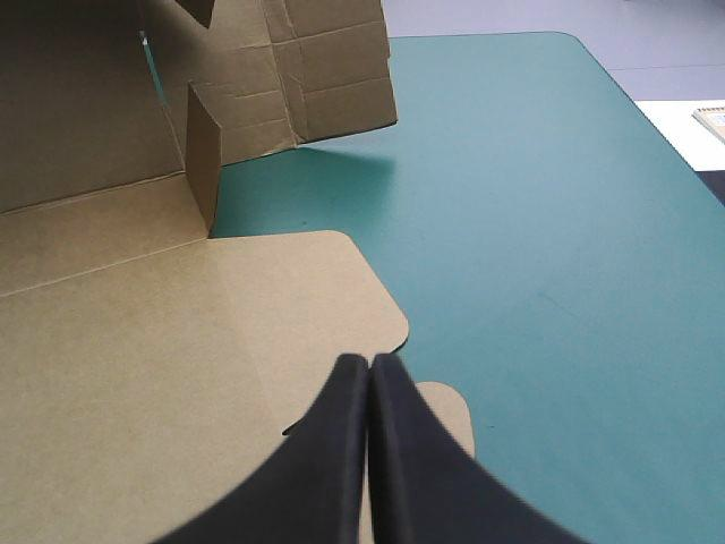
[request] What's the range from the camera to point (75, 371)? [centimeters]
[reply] 32.4 cm
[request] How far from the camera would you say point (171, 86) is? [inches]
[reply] 18.0 in
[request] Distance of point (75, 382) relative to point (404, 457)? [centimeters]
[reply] 29.5 cm
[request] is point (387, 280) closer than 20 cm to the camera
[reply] No
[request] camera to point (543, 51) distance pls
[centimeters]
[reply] 68.2 cm
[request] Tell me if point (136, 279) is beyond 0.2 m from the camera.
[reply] Yes
